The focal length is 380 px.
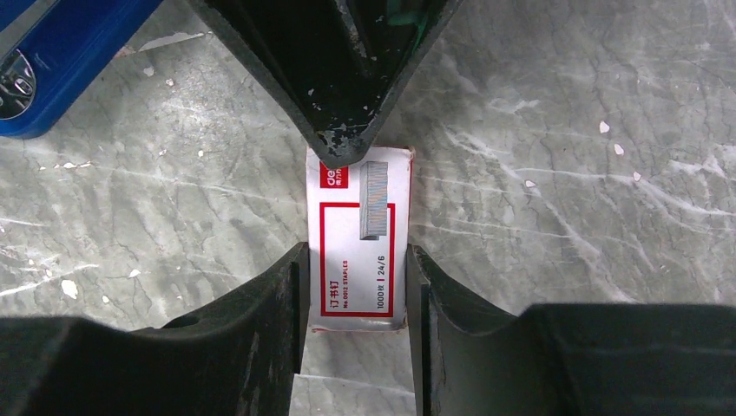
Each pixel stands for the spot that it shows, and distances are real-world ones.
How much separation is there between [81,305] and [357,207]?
0.417ft

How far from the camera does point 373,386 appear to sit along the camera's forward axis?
0.16 meters

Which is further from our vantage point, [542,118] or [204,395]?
[542,118]

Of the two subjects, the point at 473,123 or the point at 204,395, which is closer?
the point at 204,395

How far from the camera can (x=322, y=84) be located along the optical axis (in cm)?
9.5

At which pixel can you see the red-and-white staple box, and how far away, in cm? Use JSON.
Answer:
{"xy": [358, 224], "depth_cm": 13.4}

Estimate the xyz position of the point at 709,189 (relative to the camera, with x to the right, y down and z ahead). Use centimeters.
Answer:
(13.4, -0.7, 14.9)

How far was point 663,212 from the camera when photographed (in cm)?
15.0

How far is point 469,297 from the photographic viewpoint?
8.9 centimetres

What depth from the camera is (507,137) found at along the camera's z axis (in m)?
0.15

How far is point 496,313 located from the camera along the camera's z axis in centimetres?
7.8

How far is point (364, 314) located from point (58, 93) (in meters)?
0.14

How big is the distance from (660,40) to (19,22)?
217mm

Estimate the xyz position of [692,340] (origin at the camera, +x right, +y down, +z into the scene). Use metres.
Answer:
(0.027, 0.011, 0.032)

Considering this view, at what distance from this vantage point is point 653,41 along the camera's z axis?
140 millimetres

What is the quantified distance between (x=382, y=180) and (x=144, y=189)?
9.6 centimetres

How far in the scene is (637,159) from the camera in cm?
14.7

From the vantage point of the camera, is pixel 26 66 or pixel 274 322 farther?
pixel 26 66
